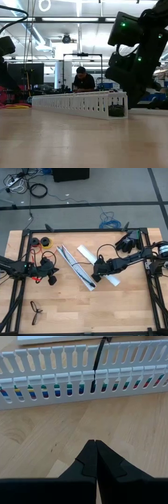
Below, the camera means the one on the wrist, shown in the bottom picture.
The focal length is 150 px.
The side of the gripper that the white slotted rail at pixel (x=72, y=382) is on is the left.
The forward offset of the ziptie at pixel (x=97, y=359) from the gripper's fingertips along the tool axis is 11.1 cm.
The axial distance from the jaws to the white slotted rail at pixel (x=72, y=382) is 7.9 cm.
